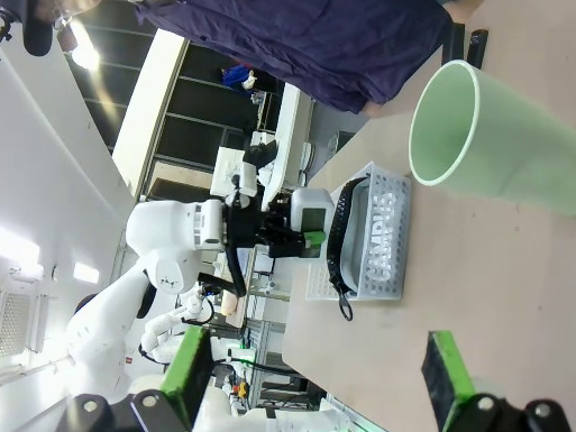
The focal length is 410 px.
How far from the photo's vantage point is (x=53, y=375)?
3.380 m

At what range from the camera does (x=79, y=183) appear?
12.597 feet

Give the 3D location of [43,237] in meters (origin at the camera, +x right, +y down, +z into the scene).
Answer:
(-2.127, 0.187, 3.094)

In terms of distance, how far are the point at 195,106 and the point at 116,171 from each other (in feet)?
5.587

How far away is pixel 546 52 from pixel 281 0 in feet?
1.450

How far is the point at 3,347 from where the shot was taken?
94.38 inches

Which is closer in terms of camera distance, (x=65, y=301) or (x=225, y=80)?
(x=65, y=301)

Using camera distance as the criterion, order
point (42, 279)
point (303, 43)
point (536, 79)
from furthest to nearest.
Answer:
point (42, 279) → point (303, 43) → point (536, 79)

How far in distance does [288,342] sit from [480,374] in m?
0.867

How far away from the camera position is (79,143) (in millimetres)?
3662

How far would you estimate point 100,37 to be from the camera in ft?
15.361

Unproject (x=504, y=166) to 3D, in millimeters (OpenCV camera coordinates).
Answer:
(137, -31, 231)

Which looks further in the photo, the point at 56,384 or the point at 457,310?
the point at 56,384

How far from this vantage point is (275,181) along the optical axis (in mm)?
2091

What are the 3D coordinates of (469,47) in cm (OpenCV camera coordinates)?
(24.6, -22.8, 48.0)

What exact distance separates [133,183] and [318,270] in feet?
17.857

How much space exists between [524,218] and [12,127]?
3.046 meters

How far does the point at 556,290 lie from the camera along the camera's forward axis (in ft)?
0.975

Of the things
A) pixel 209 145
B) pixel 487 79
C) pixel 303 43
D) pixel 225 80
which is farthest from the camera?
pixel 209 145

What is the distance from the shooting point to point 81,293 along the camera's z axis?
4194 millimetres

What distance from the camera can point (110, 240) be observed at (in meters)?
5.175

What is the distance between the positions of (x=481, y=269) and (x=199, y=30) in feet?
2.157

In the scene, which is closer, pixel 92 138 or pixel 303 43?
pixel 303 43
